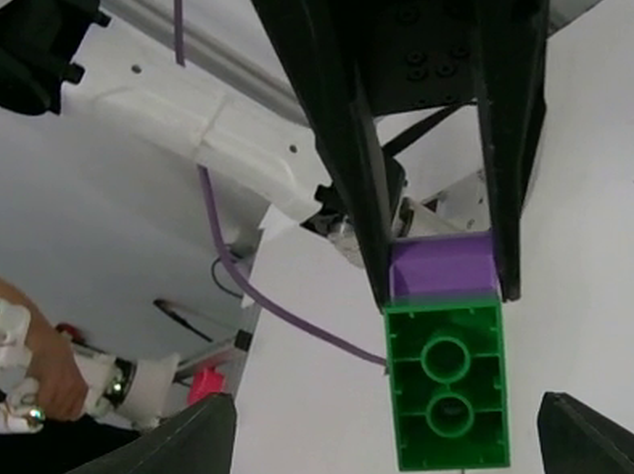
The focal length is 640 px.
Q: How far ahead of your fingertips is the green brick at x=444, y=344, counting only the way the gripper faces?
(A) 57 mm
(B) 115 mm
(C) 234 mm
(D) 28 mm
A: (D) 28 mm
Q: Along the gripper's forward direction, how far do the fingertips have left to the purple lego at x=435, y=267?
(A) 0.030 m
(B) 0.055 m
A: (B) 0.055 m
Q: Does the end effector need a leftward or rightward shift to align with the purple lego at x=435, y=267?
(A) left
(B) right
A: (B) right
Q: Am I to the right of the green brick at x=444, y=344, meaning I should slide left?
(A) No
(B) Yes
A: (A) No
